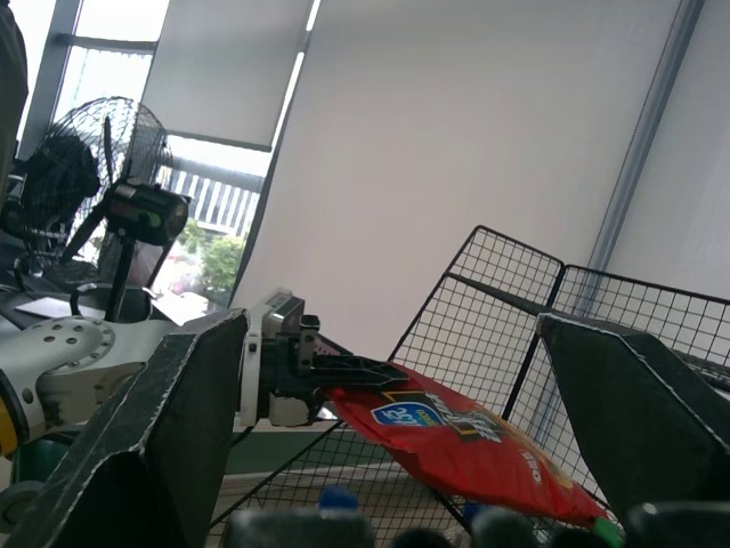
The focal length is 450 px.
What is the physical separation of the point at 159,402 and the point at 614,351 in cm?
7.4

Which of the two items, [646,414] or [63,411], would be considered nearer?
[646,414]

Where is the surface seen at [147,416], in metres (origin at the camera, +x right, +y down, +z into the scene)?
(-0.030, 0.020, 0.062)

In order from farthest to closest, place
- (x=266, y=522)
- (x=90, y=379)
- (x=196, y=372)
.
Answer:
(x=90, y=379)
(x=196, y=372)
(x=266, y=522)

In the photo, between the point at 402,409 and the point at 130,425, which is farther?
the point at 402,409

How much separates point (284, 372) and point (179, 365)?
224 mm

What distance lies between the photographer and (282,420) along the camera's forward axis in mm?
290

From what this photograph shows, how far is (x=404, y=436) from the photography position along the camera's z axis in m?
0.261

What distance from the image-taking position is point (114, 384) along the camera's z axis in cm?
29.3

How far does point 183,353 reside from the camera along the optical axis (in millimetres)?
73

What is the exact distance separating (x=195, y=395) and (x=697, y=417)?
0.073 m

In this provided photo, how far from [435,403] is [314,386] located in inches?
3.26

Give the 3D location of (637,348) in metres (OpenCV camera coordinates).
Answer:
(0.045, 0.012, 0.074)

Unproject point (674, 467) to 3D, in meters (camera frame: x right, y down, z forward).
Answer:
(0.045, 0.028, 0.064)

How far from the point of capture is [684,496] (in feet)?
0.205

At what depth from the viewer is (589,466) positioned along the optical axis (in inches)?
3.37

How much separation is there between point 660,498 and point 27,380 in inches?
12.56

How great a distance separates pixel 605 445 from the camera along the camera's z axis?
0.261ft

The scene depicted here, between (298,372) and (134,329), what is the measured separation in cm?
12.6

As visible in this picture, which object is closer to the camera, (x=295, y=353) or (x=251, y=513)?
(x=251, y=513)

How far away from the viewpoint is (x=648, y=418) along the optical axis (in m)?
0.069

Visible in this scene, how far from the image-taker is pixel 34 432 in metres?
0.270

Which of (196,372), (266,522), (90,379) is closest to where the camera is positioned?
(266,522)
